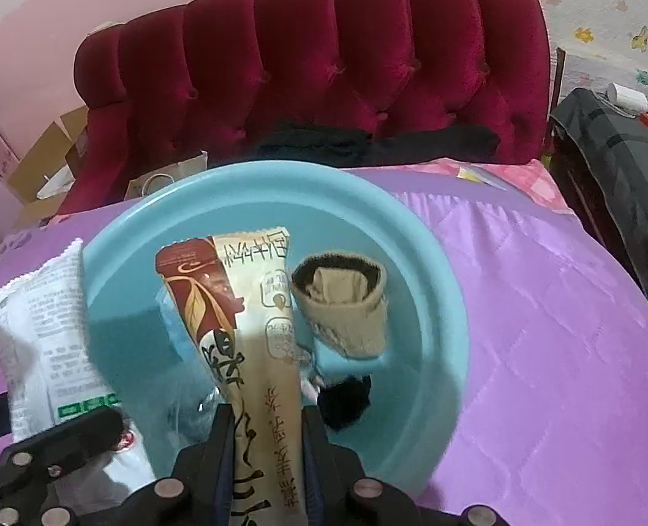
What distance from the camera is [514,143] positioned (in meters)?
0.861

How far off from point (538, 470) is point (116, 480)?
0.248 m

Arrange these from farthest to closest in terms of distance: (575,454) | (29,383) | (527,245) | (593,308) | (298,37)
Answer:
(298,37)
(527,245)
(593,308)
(575,454)
(29,383)

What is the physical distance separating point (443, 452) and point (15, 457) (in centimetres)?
16.4

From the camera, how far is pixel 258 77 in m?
0.815

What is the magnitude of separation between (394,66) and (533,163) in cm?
51.0

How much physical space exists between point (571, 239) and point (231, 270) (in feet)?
1.034

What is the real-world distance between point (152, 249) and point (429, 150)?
2.190 feet

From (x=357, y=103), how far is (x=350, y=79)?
0.063 metres

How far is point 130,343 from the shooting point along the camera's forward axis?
0.848 ft

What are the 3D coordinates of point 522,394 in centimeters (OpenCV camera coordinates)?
(14.3, 8.5, 22.8)

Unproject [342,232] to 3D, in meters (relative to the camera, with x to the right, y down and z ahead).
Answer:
(0.013, -0.020, 0.256)

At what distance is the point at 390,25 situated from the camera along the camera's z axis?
735mm

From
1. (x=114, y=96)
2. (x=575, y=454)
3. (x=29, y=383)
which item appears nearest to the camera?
(x=29, y=383)

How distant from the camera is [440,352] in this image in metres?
0.171

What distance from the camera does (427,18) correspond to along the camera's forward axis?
2.350ft

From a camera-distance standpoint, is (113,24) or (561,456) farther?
(113,24)

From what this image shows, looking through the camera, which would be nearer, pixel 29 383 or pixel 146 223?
pixel 29 383

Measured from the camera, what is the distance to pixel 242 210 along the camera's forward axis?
0.279 meters

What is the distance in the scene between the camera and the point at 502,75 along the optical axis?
0.760 metres

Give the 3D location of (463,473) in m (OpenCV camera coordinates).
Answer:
(0.095, 0.130, 0.204)

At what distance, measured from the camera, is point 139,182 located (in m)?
0.871

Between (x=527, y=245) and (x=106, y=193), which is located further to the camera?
(x=106, y=193)
